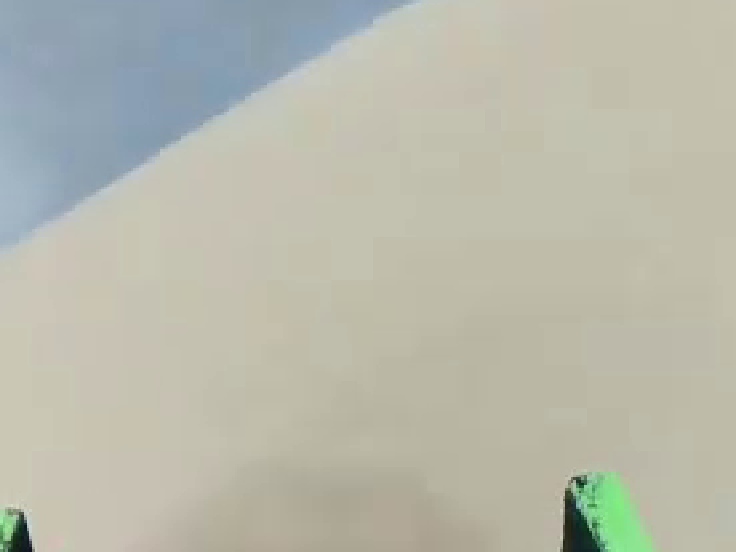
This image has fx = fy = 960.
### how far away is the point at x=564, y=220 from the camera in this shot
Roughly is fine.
22 inches

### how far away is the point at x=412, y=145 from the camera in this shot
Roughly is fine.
23 inches

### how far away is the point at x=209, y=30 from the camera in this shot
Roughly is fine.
68 inches

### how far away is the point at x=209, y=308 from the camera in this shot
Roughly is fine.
23 inches

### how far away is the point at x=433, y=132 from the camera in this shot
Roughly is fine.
23 inches

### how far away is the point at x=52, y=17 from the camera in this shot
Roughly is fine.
71 inches

